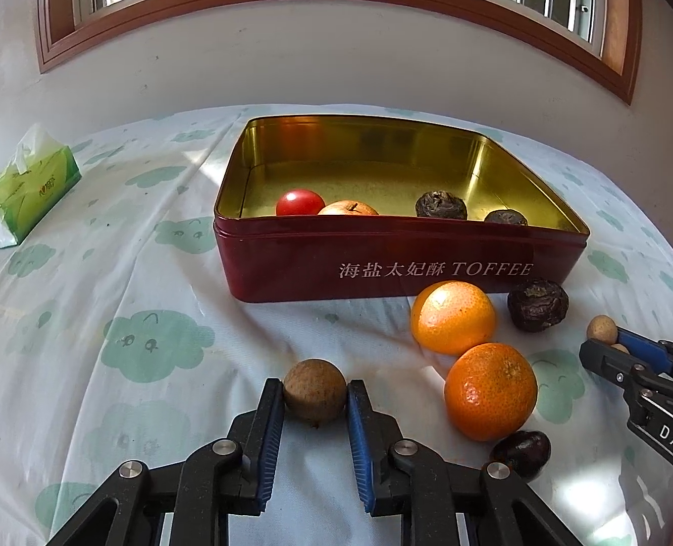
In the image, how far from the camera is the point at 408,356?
0.469 ft

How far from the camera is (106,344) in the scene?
131 mm

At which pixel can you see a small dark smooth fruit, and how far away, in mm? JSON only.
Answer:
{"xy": [521, 453], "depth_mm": 90}

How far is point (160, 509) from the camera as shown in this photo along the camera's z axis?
0.175ft

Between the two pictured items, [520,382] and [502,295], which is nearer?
[520,382]

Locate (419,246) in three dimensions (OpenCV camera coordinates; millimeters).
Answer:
(41, -13, 148)

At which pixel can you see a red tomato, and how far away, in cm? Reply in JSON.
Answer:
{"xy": [300, 202], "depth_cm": 18.7}

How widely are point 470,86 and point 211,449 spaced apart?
73.9cm

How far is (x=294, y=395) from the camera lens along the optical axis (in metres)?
0.11

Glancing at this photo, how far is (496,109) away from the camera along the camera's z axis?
572 mm

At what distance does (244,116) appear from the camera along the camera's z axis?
1.377 ft

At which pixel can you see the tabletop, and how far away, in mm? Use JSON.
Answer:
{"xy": [59, 329], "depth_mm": 133}

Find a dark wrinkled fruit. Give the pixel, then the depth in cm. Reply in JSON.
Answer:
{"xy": [537, 304], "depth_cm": 14.4}

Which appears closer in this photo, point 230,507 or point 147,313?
point 230,507

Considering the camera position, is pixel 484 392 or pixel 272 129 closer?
pixel 484 392

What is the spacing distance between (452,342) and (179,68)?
0.72m

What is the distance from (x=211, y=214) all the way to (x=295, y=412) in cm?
17.1

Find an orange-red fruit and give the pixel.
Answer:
[348, 208]

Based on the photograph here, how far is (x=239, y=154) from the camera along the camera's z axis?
0.663 ft

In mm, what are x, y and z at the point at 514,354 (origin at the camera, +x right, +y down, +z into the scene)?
(75, 32, 111)

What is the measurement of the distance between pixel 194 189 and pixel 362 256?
18.4 centimetres

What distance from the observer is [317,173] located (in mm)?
276
